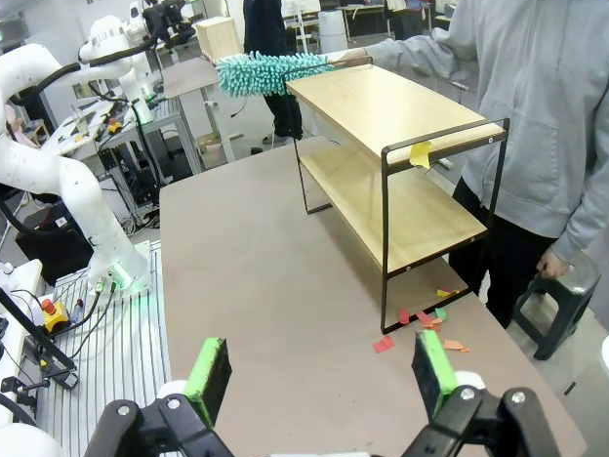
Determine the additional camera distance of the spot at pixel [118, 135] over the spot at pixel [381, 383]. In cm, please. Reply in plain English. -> The offset in depth of the spot at pixel [118, 135] relative to the spot at pixel [381, 383] is 151.2 cm.
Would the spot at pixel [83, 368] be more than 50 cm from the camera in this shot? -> yes
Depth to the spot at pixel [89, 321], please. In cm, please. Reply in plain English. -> The estimated depth of the spot at pixel [89, 321] from the camera is 89.4 cm.
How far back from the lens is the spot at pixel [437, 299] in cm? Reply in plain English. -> Measured from the camera, the spot at pixel [437, 299] is 63.6 cm away.
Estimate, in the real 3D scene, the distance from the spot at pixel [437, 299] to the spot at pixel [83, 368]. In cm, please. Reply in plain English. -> Measured in 3D, the distance from the spot at pixel [437, 299] to the spot at pixel [83, 368] is 90.3 cm.
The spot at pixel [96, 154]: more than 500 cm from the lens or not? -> no
